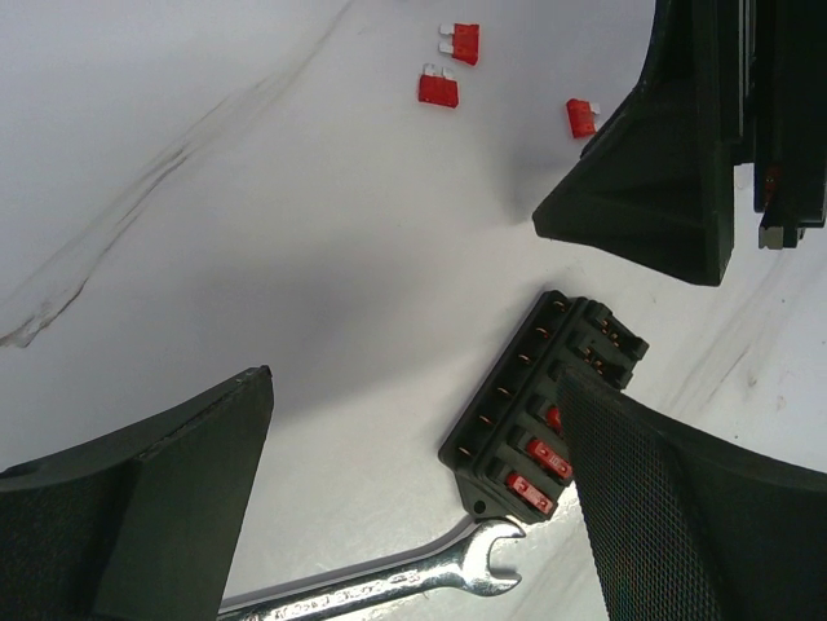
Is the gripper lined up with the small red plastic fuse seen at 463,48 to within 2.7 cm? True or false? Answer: False
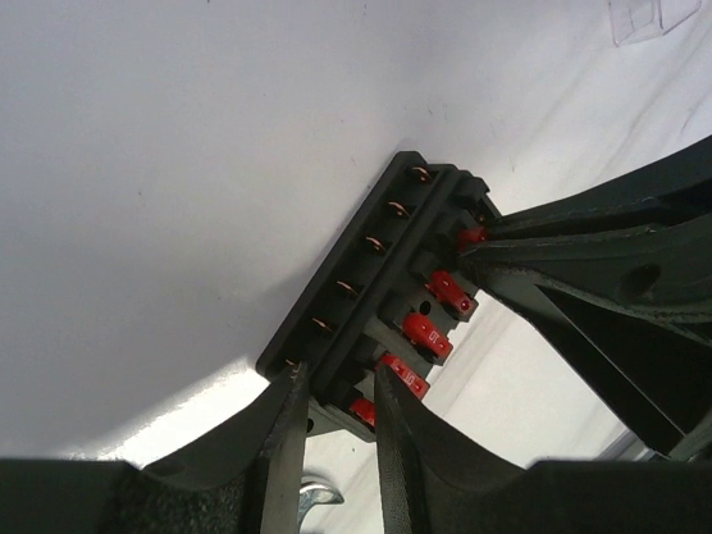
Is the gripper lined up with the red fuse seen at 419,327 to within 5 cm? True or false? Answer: True
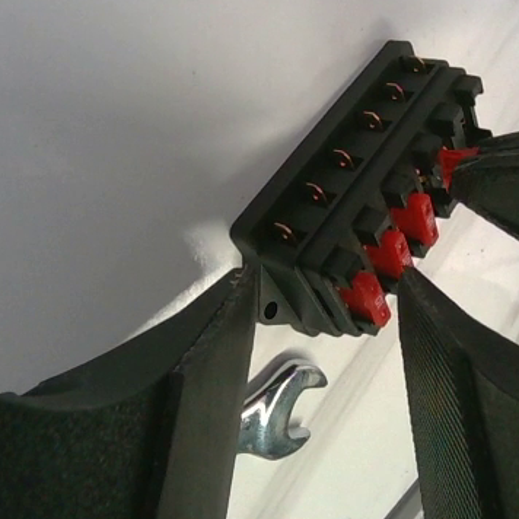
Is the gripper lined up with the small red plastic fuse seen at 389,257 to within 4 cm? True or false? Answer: True
